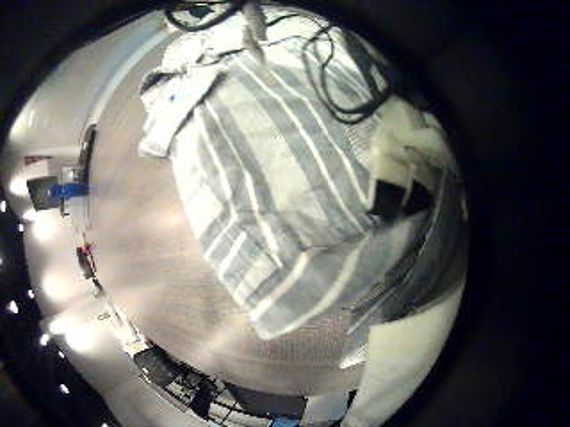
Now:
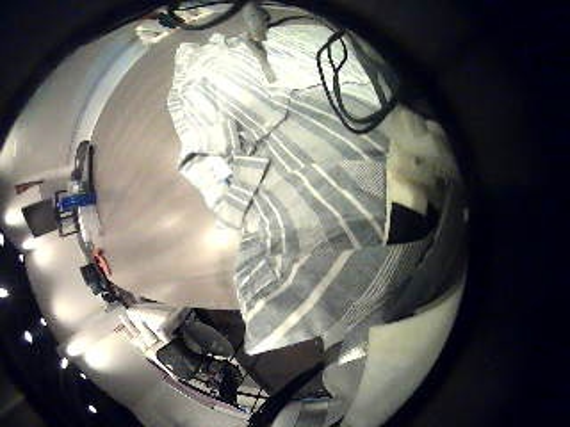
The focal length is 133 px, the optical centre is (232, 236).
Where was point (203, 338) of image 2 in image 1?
hidden
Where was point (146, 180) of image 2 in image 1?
[118, 191]
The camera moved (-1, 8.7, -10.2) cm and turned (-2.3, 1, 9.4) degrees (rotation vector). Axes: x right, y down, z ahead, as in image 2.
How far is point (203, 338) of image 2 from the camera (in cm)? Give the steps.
Match in image 1: hidden, so can't triangulate
Depth ~ 103.0 cm
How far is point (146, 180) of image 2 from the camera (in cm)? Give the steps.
Match in image 1: (118, 191)
Lens distortion: too large to triangulate
Depth ~ 28.7 cm
